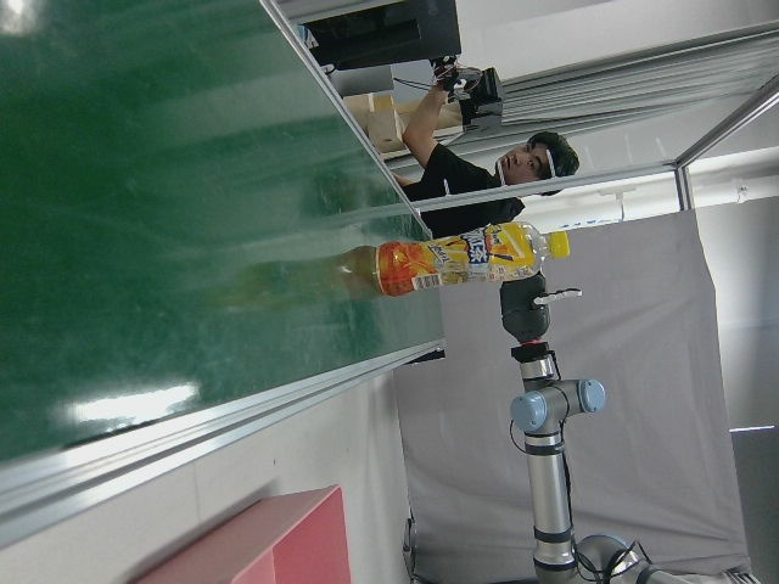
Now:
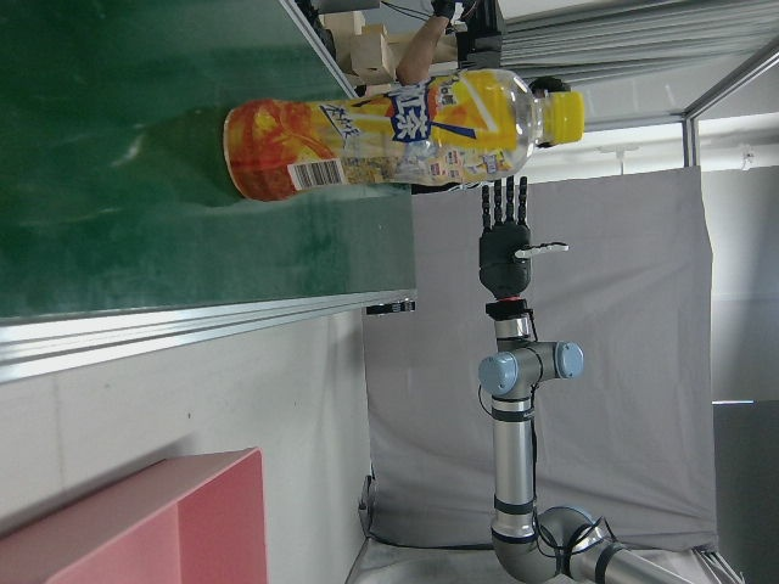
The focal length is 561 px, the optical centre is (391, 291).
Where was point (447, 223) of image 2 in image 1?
hidden
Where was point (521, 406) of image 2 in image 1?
[552, 441]
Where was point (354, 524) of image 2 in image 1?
[401, 566]
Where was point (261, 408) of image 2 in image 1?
[323, 454]
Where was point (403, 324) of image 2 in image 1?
[432, 370]
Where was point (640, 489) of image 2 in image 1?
[669, 516]
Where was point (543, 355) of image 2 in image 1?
[568, 392]
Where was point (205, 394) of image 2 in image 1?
[284, 443]
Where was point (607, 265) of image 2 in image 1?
[618, 305]
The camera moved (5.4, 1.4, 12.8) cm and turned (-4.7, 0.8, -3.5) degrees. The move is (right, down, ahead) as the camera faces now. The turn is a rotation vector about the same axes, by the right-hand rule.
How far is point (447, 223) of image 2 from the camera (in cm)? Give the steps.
Same point in image 1: hidden, so can't triangulate
Estimated depth ~ 157.1 cm
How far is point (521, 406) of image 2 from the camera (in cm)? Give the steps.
Same point in image 1: (552, 441)
Lens distortion: small
Without the rotation = (552, 441) rotated by (4.7, -0.8, 3.5) degrees = (533, 401)
Disparity in x = 533 - 521 = 12 px
Pixels from centre = 533 - 391 = 142 px
Depth = (focal length * move right - pixels from centre * move ahead) / disparity = (561 * 5.4 - 142 * 12.8) / 12 = (3029.4 - 1817.6) / 12 = 1211.8 / 12 = 101.0 cm
